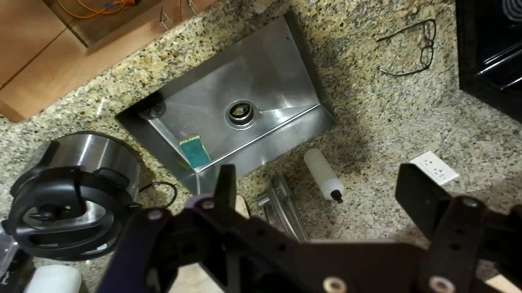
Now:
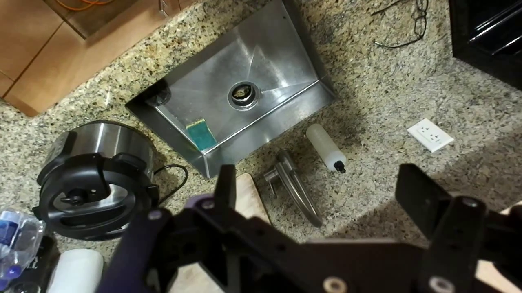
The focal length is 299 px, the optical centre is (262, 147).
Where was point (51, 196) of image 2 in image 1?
[22, 210]
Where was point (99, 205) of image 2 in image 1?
[74, 223]
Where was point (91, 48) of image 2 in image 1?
[90, 56]
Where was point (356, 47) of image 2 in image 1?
[360, 73]
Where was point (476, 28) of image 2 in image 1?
[484, 62]
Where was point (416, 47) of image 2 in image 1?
[421, 77]
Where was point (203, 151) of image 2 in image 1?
[196, 169]
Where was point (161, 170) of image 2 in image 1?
[148, 187]
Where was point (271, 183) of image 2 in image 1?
[264, 208]
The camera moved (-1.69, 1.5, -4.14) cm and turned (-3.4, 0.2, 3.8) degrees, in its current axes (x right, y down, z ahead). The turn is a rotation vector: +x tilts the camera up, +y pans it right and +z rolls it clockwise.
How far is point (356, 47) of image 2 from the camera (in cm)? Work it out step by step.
Same point in image 1: (360, 73)
Lens distortion: small
Without the rotation = (360, 73) rotated by (3.4, -0.2, -3.8) degrees = (355, 48)
Parallax in x = 355 − 356 = -1 px, too small to triangulate
Depth by eye ≈ 86.5 cm
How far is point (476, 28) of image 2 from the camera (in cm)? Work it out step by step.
Same point in image 1: (484, 62)
Lens distortion: small
Without the rotation = (484, 62) rotated by (3.4, -0.2, -3.8) degrees = (480, 28)
Parallax in x = 480 − 476 = 4 px, too small to triangulate
Depth by eye ≈ 89.0 cm
